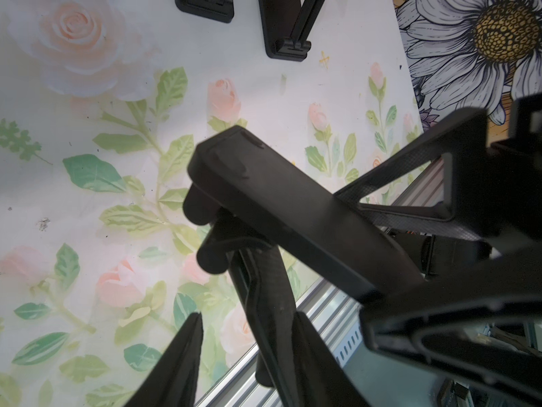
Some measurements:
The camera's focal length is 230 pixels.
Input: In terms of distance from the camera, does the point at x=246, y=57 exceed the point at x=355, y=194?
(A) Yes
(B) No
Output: (A) Yes
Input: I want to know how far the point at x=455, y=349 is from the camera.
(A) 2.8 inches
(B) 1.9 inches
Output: (A) 2.8 inches
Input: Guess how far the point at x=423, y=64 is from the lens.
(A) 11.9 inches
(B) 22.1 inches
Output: (B) 22.1 inches
